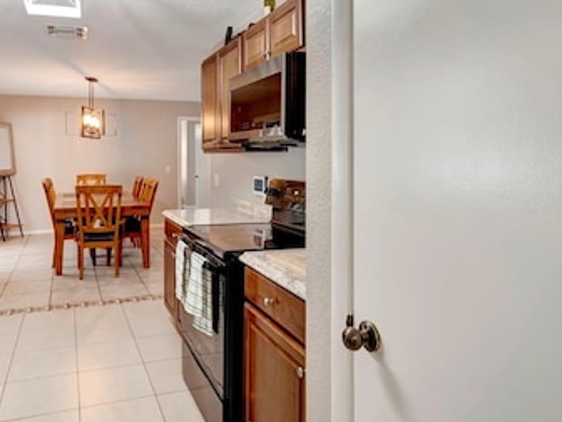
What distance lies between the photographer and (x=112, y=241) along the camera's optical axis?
14.1ft

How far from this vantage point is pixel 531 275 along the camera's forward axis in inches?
27.3

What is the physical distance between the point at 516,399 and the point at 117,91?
6.31m

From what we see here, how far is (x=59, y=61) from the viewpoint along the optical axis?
3.94 metres

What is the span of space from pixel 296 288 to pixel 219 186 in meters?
2.51

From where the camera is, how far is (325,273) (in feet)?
3.82

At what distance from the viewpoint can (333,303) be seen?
43.6 inches

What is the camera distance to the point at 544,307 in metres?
0.68

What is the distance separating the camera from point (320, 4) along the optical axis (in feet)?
3.61

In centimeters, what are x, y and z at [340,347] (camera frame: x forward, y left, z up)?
(110, -13, -32)

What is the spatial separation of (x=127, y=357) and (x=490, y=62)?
2.64m

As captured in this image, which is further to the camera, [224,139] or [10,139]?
[10,139]

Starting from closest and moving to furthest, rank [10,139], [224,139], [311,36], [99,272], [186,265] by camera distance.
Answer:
[311,36]
[186,265]
[224,139]
[99,272]
[10,139]

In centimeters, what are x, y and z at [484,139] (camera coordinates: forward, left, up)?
(72, -31, 12)

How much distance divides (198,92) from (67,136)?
2.33 meters

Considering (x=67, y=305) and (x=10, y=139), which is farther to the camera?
(x=10, y=139)

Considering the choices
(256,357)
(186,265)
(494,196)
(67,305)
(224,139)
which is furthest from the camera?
(67,305)

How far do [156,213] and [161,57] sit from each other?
3.70 metres

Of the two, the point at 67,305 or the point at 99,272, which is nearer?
the point at 67,305

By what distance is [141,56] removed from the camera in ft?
12.9

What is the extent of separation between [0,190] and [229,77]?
17.2ft

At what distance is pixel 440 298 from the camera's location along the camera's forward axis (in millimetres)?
827

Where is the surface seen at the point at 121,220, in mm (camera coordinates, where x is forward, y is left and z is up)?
(4405, 1814, -96)
